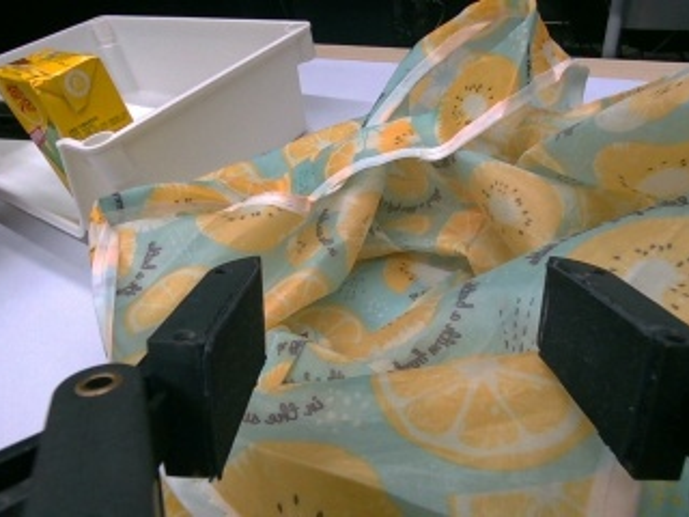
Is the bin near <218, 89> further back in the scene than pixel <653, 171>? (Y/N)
Y.
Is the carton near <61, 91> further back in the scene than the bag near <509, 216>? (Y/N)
Y.
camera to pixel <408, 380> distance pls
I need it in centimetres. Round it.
Roughly 11 cm from the viewpoint.
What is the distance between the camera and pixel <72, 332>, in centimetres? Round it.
About 27 cm from the camera.
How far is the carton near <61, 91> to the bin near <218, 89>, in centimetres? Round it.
Around 9 cm, point to point.
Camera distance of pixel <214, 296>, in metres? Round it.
0.08 m from the camera.
